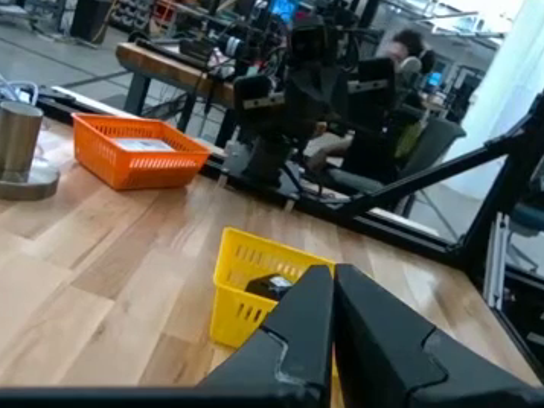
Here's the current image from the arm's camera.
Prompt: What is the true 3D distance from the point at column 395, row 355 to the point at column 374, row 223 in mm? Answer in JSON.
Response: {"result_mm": 768}

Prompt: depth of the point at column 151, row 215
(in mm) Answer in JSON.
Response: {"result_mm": 586}

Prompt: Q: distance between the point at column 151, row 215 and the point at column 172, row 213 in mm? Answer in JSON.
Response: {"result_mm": 33}

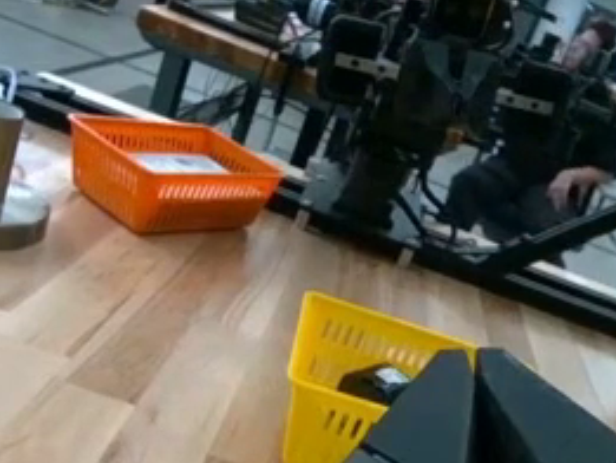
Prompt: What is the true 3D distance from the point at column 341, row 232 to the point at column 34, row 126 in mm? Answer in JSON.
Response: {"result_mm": 311}

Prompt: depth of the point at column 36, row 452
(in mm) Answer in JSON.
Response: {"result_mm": 363}

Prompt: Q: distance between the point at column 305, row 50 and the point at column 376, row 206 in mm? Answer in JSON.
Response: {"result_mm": 1286}

